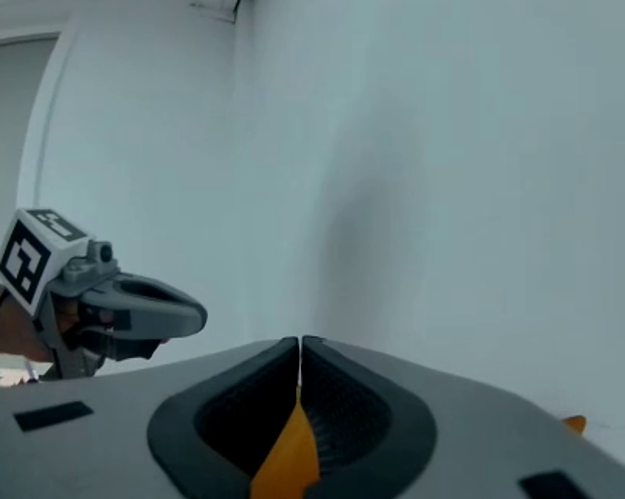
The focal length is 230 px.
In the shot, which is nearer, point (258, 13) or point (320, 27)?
point (320, 27)

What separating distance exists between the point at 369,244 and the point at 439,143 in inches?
9.33

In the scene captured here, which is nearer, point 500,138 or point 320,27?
point 500,138

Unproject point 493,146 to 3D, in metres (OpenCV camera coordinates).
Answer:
(0.258, -0.138, 0.262)

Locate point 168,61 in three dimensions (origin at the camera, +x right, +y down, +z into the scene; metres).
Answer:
(-0.787, -1.005, 0.893)

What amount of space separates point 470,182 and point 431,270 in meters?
0.16

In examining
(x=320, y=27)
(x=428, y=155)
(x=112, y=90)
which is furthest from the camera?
(x=112, y=90)

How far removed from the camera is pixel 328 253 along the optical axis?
23.56 inches

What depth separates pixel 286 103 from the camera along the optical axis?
71.9cm

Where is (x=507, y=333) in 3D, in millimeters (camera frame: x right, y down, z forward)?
(277, 127, 273)

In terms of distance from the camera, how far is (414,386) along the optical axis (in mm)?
69

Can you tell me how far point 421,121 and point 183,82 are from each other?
4.082 ft

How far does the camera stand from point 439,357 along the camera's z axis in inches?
14.45

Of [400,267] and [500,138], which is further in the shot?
[400,267]

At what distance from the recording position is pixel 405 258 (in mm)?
413

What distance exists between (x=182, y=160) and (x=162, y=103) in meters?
0.34

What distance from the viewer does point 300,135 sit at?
66.0 cm

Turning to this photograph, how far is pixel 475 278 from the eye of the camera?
12.28 inches

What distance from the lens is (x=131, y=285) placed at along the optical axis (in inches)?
8.42

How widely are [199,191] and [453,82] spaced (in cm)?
104.3

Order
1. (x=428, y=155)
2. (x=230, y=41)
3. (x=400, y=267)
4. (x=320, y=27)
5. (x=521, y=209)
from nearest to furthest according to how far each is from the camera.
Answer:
(x=521, y=209) → (x=428, y=155) → (x=400, y=267) → (x=320, y=27) → (x=230, y=41)

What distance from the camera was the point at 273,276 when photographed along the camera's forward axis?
85.4 centimetres

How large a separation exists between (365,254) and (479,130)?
1.037ft
